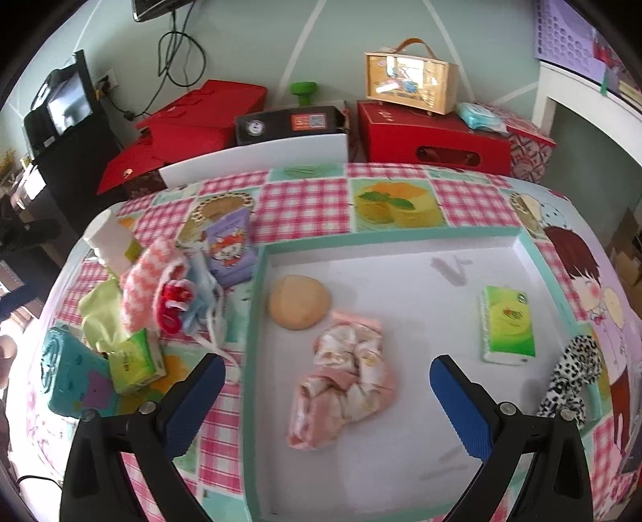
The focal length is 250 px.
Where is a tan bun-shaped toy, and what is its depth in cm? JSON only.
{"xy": [299, 301], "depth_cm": 19.6}
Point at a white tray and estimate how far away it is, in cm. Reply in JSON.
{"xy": [257, 321], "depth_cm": 19.1}
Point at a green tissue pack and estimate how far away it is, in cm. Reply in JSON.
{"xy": [508, 325], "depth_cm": 15.5}
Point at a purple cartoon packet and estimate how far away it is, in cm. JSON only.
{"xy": [231, 249], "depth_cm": 24.4}
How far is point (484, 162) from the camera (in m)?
0.39
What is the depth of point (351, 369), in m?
0.16
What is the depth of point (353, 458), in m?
0.14
